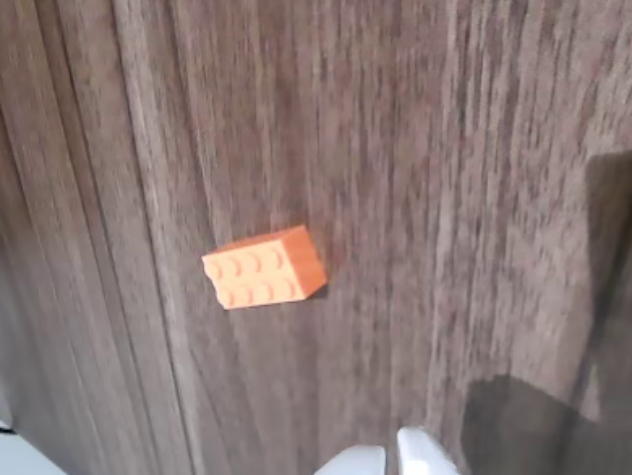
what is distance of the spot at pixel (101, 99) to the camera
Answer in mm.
About 189 millimeters.

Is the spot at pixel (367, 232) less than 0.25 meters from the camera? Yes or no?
Yes.

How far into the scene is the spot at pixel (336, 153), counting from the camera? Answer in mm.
About 137 millimeters.

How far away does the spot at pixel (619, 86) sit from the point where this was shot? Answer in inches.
About 3.7 inches.

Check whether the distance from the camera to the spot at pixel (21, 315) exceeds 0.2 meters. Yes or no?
Yes.

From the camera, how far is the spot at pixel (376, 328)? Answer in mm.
About 149 millimeters.

